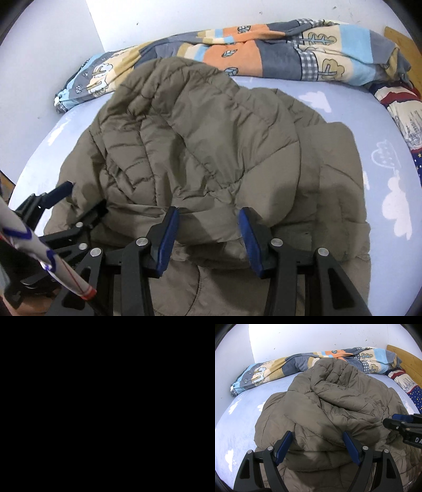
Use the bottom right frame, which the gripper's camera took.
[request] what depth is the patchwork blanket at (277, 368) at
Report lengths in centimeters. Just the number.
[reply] 43.5
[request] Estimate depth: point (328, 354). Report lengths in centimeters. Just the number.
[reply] 48.7
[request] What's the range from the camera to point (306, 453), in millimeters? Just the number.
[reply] 109
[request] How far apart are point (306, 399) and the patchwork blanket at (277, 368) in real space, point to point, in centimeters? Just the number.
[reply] 47.5
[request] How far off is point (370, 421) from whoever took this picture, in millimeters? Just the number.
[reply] 110
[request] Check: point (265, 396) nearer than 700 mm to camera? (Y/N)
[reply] Y.
